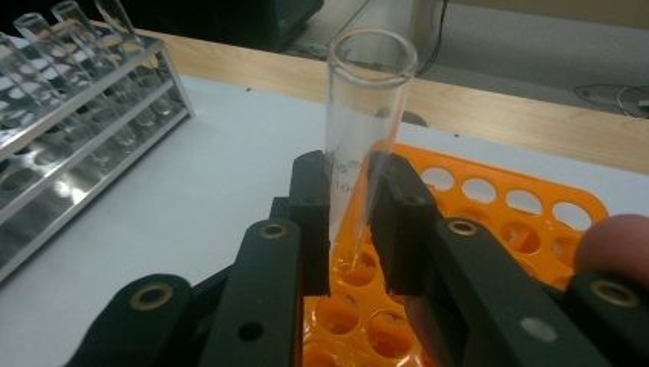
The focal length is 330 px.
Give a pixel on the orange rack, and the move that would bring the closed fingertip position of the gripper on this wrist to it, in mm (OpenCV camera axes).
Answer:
(528, 210), offset (99, 5, 61)

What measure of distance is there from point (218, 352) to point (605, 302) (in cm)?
6.3

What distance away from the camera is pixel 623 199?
227mm

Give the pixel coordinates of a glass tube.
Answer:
(366, 115)

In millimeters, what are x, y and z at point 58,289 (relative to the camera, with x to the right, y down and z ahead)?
(-164, 65, 204)

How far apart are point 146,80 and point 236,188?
0.371 feet

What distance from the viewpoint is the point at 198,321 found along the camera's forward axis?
6.3cm

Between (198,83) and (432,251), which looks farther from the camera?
(198,83)

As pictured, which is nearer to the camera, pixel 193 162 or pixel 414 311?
pixel 414 311

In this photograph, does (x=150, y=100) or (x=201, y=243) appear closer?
(x=201, y=243)

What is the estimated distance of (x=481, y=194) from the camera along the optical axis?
0.602 feet

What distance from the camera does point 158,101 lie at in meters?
0.276

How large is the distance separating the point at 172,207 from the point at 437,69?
1.561 metres

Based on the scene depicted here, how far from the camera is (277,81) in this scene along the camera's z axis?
1.230 ft

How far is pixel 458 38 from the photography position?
1744 mm

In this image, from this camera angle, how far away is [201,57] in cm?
41.8

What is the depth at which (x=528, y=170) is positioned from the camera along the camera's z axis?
0.248m

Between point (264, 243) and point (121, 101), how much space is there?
0.237 meters

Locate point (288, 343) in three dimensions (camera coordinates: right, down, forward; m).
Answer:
(-0.005, 0.022, 0.047)
